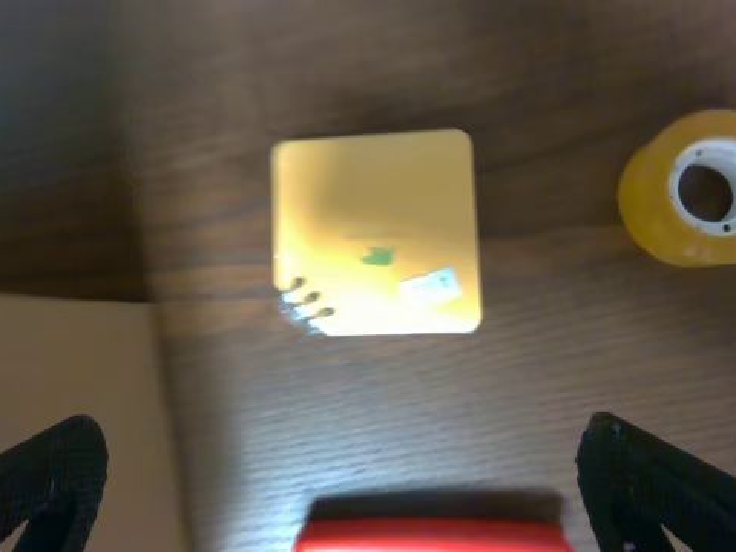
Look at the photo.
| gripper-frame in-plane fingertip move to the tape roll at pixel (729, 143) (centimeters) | right 14 and up 4 |
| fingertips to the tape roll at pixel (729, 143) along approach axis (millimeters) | 109 |
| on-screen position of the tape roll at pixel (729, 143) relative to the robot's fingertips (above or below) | above |
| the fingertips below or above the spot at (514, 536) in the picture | above |
